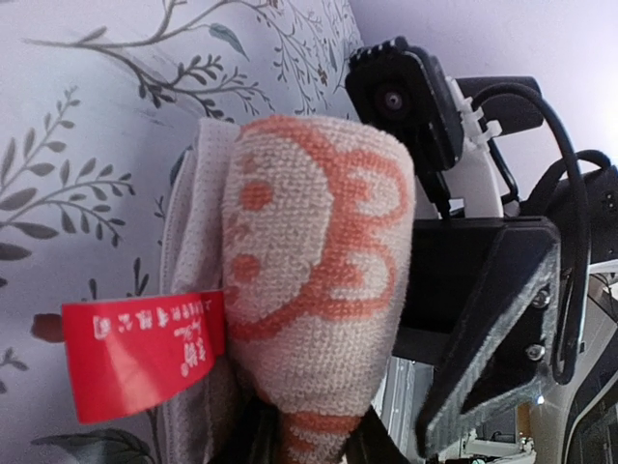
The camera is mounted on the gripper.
Point [276, 277] sits 6.8 cm from the camera.
Point [36, 271] and point [436, 284] sit about 13.6 cm from each other.
Comparing point [436, 284] with point [413, 72], the object at greater depth is point [436, 284].
Measured from the camera, point [507, 238] is 9.7 cm away.
Measured from the camera, point [36, 271] is 5.0 cm away.
In terms of distance to the camera, between point [352, 73] and point [332, 327] the larger belongs to point [352, 73].
The 3D distance between point [276, 277] and point [332, 327] comes to 1.6 cm.
The Euclidean distance from point [413, 72] to point [352, 73] measures 2.4 cm.
